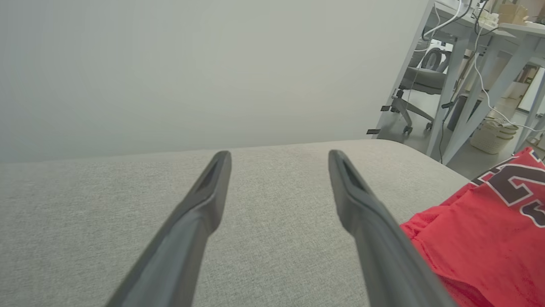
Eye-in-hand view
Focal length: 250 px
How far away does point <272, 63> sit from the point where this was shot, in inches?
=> ~23.8 inches
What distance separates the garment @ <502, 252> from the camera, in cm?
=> ~27.0 centimetres
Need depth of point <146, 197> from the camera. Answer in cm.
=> ~28.6 centimetres
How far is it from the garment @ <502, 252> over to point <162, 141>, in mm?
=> ~634 millimetres
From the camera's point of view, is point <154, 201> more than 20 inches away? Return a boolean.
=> false
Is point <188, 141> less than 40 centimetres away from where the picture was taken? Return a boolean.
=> false
